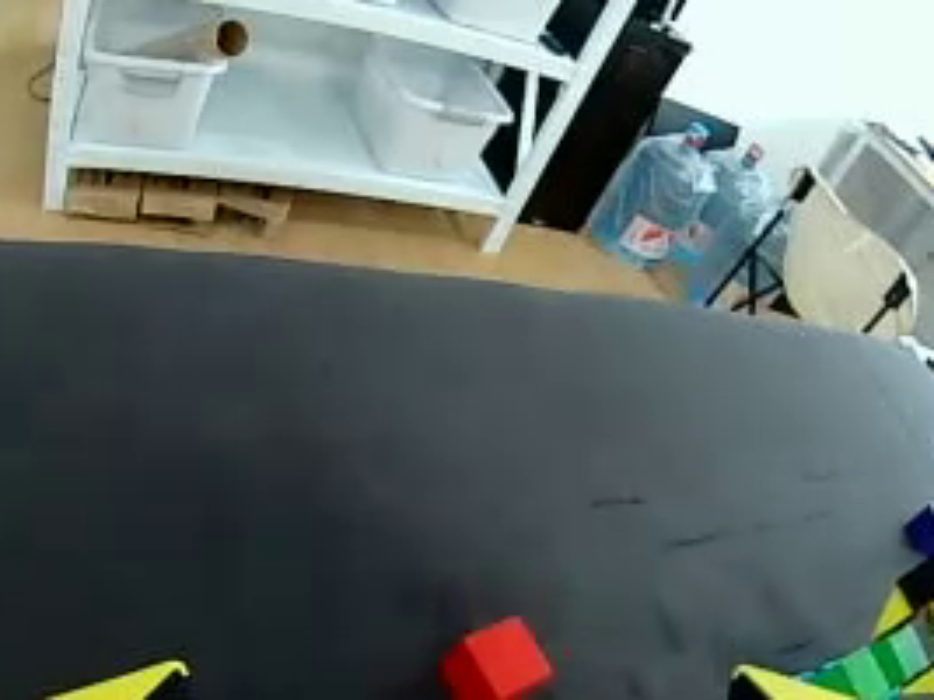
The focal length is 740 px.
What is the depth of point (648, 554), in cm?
39.6
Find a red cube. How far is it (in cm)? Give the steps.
Pixel: (498, 663)
Opposite edges: (452, 691), (536, 641)
Size in the image = sqrt((536 - 452)^2 + (691 - 641)^2) = 98 px
Physical size ≈ 4.0 cm
Distance from the camera = focal length * physical size / size in the image = 740 * 4.0 / 98 = 30.2 cm
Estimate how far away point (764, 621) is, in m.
0.398
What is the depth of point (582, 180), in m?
1.968
